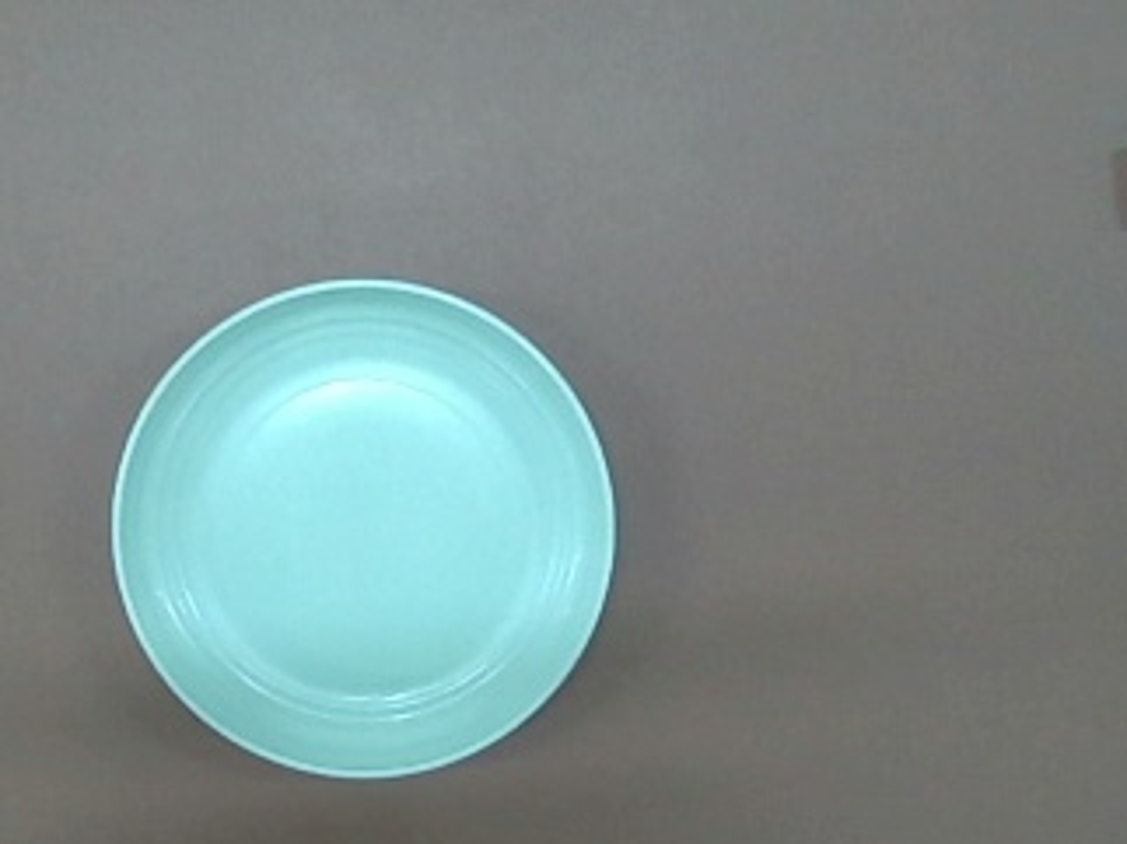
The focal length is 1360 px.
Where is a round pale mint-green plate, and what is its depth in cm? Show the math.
Pixel: (358, 485)
Edges: (113, 528), (614, 528)
Apparent span = 614 - 113 = 501 px
True span ≈ 19.7 cm
Depth = focal length × true span / apparent span = 1360 × 19.7 / 501 = 53.5 cm
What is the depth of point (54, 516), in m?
0.558
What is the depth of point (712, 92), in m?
0.535
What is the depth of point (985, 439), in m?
0.550
